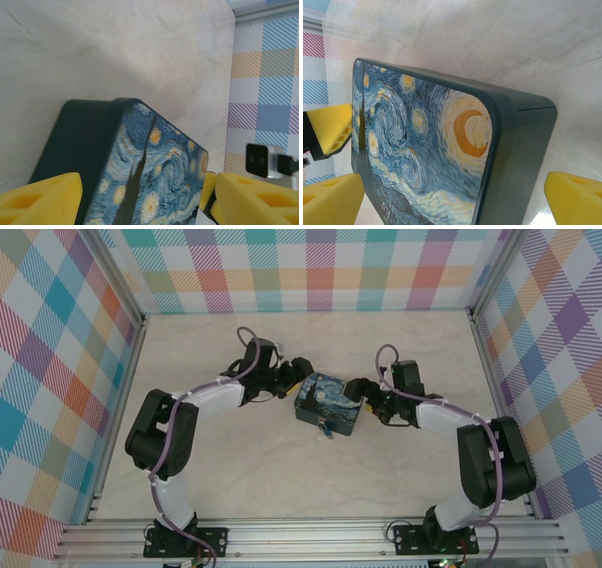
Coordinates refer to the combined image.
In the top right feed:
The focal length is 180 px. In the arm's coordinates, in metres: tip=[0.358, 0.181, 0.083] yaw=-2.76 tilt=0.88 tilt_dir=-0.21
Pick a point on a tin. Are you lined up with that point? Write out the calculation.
Tin: pixel (424, 140)
Spot straight below the gripper: (453, 182)
Error right in the picture ≈ -0.017 m
Error up in the picture ≈ 0.020 m
Picture right, in the arm's axes = (cos(yaw), sin(yaw)) = (cos(-2.76), sin(-2.76)) = (-0.928, -0.372)
Picture up, in the arm's axes = (-sin(yaw), cos(yaw)) = (0.372, -0.928)
Move = error right × picture right + error up × picture up = -0.017 × (-0.928, -0.372) + 0.020 × (0.372, -0.928) = (0.023, -0.012) m
Goal = tip + move = (0.358, 0.181) + (0.023, -0.012) = (0.381, 0.169) m
Length of the move = √(0.023² + (-0.012)²) = 0.026 m
Lined up (within 0.02 m)? 0.026 ≥ 0.02, so no
